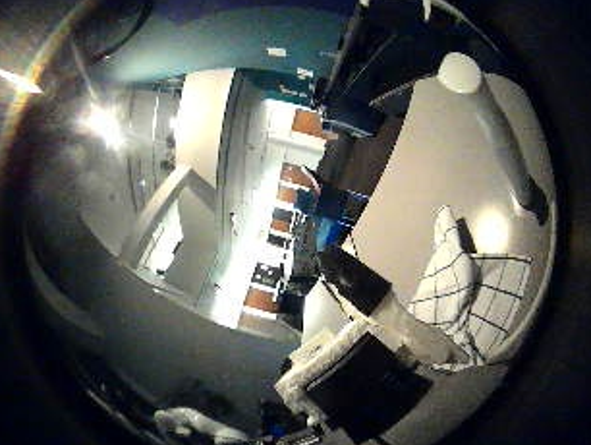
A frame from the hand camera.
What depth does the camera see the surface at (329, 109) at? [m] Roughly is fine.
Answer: 2.01 metres
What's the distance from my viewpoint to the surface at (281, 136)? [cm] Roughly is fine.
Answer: 526 centimetres
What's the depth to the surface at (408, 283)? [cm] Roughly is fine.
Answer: 33 centimetres
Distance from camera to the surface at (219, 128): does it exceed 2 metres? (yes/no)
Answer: yes
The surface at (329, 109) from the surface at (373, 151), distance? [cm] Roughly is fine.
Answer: 110 centimetres
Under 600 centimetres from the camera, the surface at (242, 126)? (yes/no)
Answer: yes
